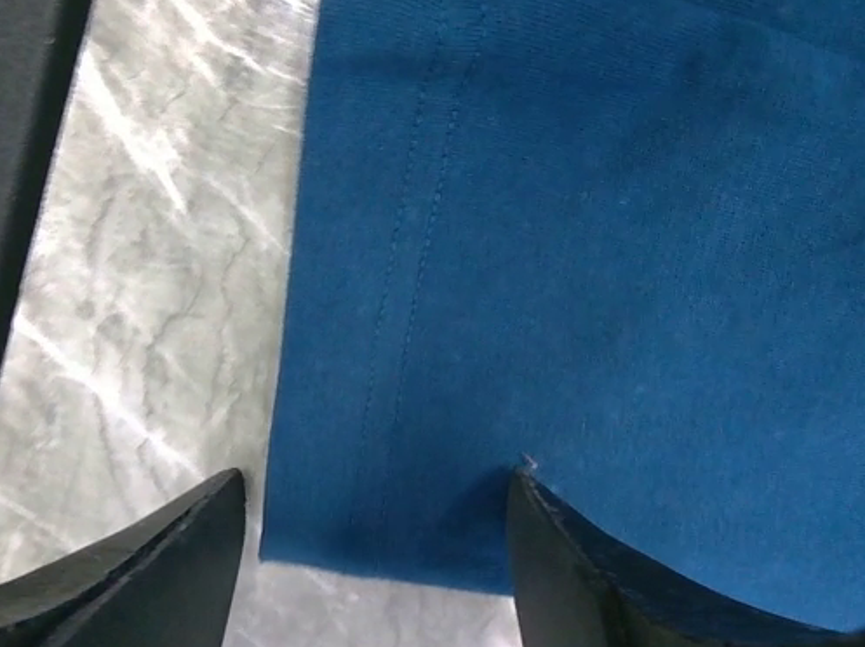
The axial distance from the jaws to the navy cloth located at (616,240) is 3.1 centimeters.
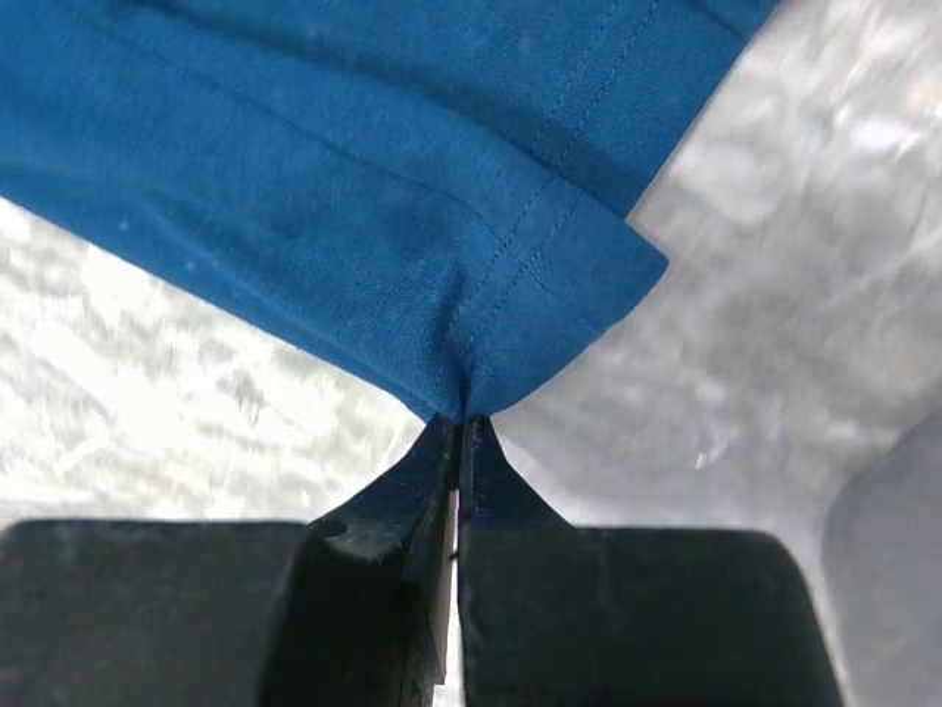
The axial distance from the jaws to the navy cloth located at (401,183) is 3.1 centimeters.
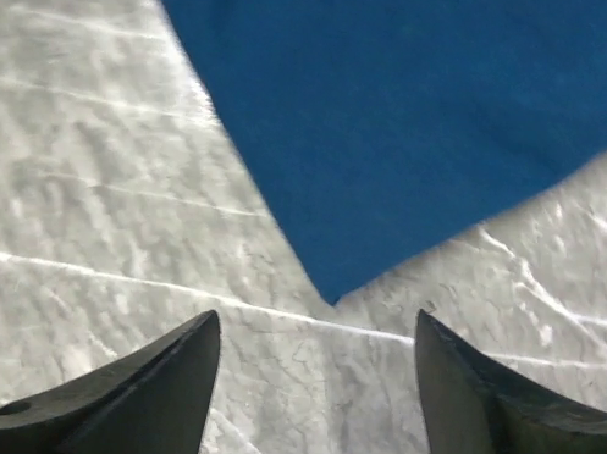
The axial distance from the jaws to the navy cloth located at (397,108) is 8.3 centimeters.
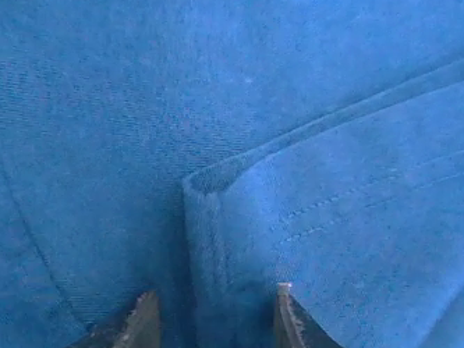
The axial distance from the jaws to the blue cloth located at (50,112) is 2.4 centimeters.
